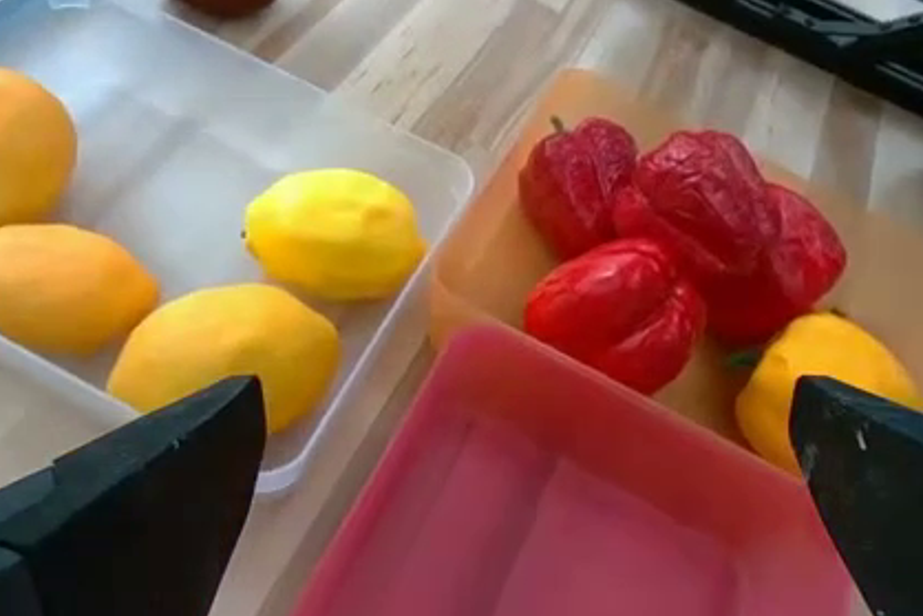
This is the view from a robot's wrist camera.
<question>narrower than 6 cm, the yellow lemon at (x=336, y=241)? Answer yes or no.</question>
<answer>No.</answer>
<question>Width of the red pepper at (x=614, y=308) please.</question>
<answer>7.2 cm.</answer>
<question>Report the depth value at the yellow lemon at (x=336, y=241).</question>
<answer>32.5 cm.</answer>
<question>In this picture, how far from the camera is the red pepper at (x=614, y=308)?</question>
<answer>32.0 cm.</answer>
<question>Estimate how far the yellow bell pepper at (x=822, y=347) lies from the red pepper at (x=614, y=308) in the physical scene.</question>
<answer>10.9 cm.</answer>
